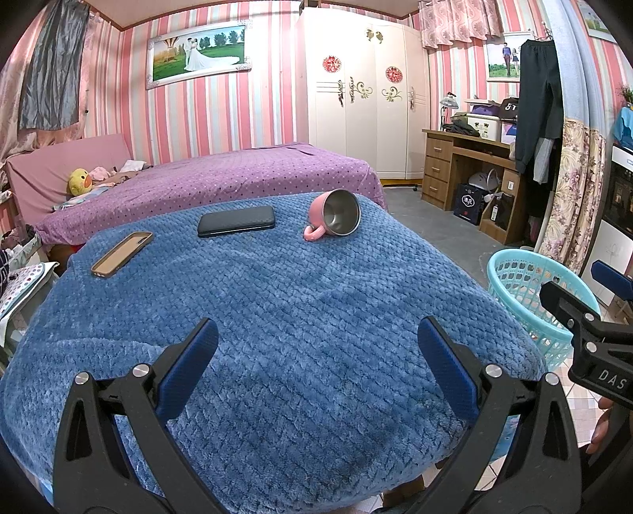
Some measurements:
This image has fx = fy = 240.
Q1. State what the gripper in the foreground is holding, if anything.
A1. Nothing, its jaws are empty.

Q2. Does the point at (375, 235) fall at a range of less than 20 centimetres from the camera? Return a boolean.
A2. False

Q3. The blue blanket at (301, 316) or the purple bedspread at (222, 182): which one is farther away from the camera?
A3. purple bedspread

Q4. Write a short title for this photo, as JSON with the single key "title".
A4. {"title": "Robot grippers over a blanket-covered surface in a bedroom"}

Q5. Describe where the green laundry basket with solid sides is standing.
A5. The basket is light blue with holes, on the floor at right.

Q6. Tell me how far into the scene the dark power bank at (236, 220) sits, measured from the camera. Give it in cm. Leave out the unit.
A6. 45.0

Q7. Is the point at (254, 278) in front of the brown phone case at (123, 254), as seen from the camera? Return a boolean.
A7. True

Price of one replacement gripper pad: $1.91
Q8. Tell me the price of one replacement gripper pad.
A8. One replacement gripper pad costs $1.91.

